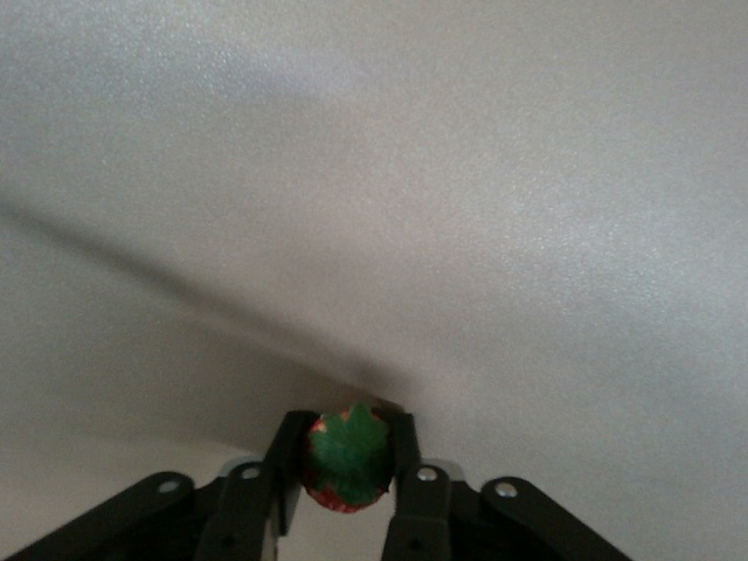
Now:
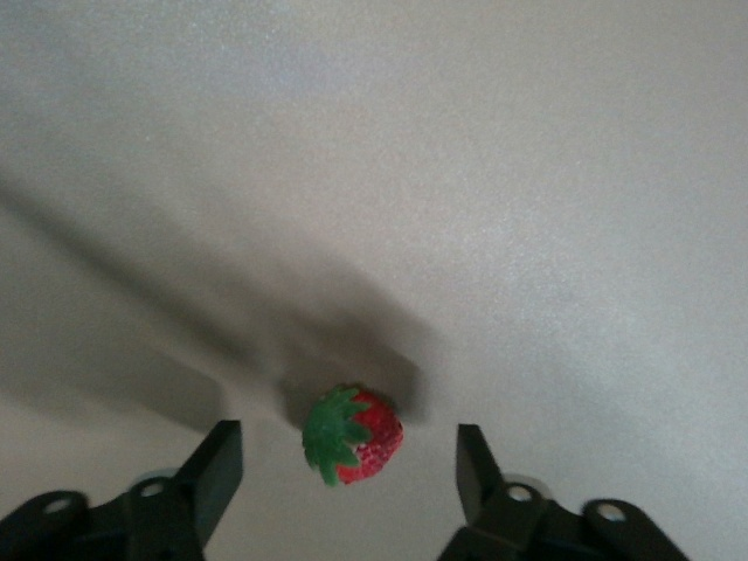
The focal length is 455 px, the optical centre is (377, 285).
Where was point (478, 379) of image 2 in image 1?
[511, 327]
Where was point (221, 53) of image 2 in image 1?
[145, 54]
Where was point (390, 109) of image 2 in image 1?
[329, 59]
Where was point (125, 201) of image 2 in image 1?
[97, 229]
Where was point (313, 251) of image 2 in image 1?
[293, 232]
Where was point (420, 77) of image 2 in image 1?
[350, 16]
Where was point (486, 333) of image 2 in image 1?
[505, 274]
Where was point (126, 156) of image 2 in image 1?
[86, 183]
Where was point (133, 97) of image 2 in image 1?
[76, 123]
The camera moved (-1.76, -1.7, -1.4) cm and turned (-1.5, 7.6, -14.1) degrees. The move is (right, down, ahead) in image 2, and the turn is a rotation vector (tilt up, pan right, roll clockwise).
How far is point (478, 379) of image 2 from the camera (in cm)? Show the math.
Match in image 1: (511, 327)
Lens distortion: small
Without the rotation = (511, 327) rotated by (1.5, -7.6, 14.1) degrees = (436, 337)
Disparity in x = 436 − 478 = -42 px
Pixels from centre = 436 − 377 = 59 px
Depth = (focal length × move right − pixels from centre × move ahead) ÷ disparity = (455 × (-1.76) − 59 × (-1.4)) ÷ (-42) = (-800.8 − (-82.6)) ÷ (-42) = -718.2 ÷ (-42) = 17.1 cm
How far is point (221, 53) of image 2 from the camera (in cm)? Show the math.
Match in image 1: (145, 54)
Lens distortion: small
Without the rotation = (145, 54) rotated by (1.5, -7.6, 14.1) degrees = (132, -41)
Disparity in y = -41 − 53 = -94 px
Pixels from centre = -41 − 285 = -326 px
Depth = (focal length × move down − pixels from centre × move ahead) ÷ disparity = (455 × (-1.7) − (-326) × (-1.4)) ÷ (-94) = (-773.5 − 456.4) ÷ (-94) = -1229.9 ÷ (-94) = 13.1 cm
